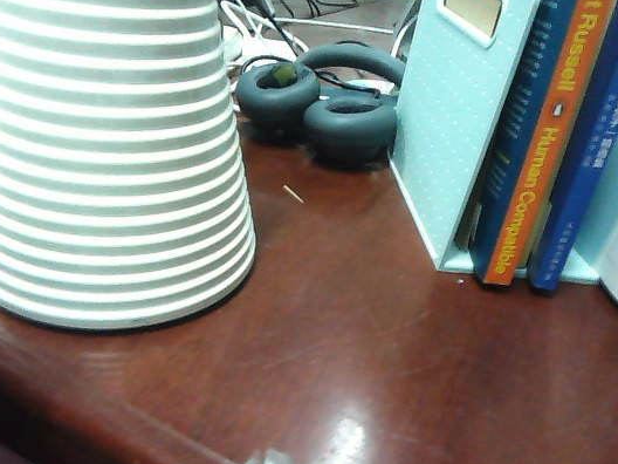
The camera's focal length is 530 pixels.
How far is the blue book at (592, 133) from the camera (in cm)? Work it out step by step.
Actual size ≈ 2.3 cm
Endpoints: (575, 127), (615, 142)
Apparent size = √((615 - 575)² + (142 - 127)²) = 43 px
Distance from the camera = focal length · actual size / apparent size = 530 · 2.3 / 43 = 28.3 cm
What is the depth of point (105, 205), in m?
0.25
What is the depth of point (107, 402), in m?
0.23
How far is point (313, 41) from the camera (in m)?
0.83
